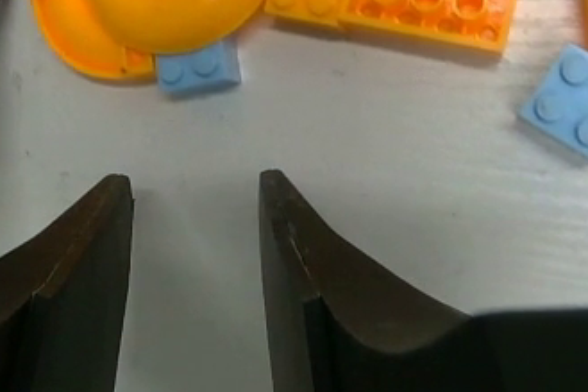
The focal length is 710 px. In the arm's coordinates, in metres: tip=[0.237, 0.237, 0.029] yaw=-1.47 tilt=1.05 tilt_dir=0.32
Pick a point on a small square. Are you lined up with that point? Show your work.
Small square: at (583, 104)
Spot straight below the gripper: (210, 187)
Offset right in the picture ≈ 0.075 m
Offset up in the picture ≈ 0.014 m
Picture right, in the arm's axes = (cos(yaw), sin(yaw)) = (cos(-1.47), sin(-1.47)) = (0.101, -0.995)
Picture up, in the arm's axes = (-sin(yaw), cos(yaw)) = (0.995, 0.101)
Move = offset right * picture right + offset up * picture up = 0.075 * (0.101, -0.995) + 0.014 * (0.995, 0.101) = (0.022, -0.073) m
Target = tip + move = (0.237, 0.237) + (0.022, -0.073) = (0.259, 0.164) m
Length of the move = sqrt(0.022^2 + (-0.073)^2) = 0.076 m
Lined up (within 0.02 m)? 0.076 >= 0.02, so no
